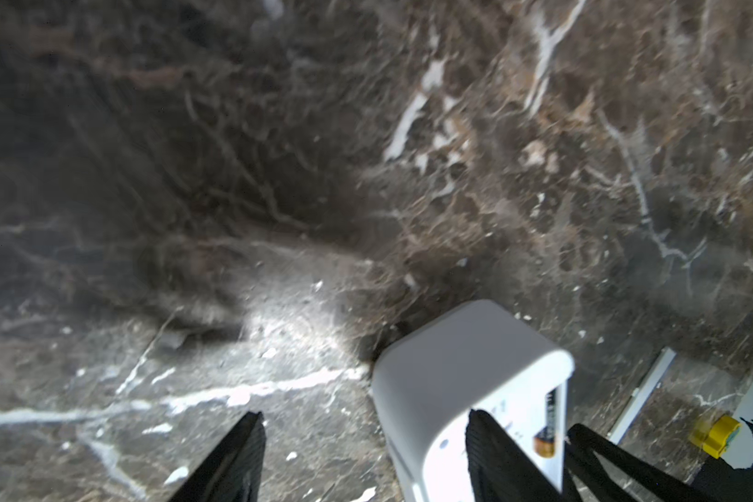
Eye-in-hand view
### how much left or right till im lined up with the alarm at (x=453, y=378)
right 35 mm

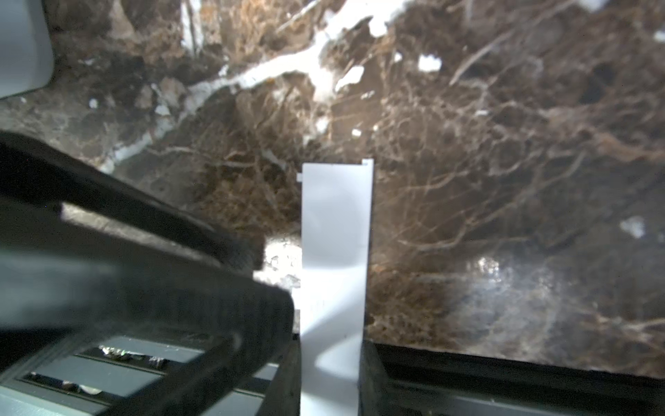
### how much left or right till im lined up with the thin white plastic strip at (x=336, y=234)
right 2 mm

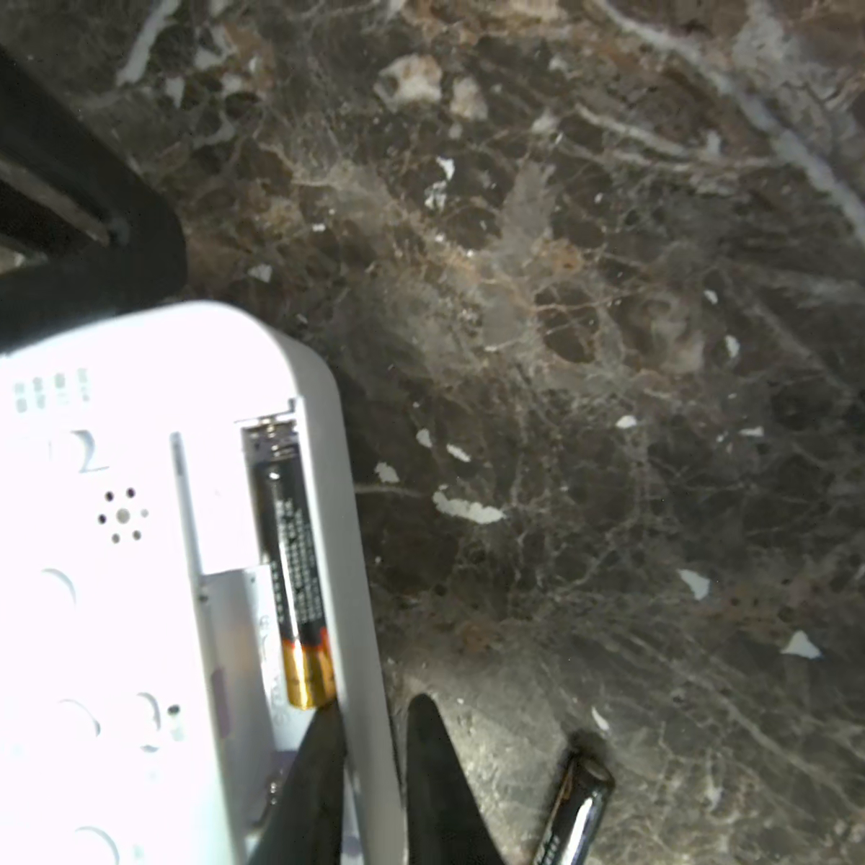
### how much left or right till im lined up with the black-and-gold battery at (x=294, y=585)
left 14 mm

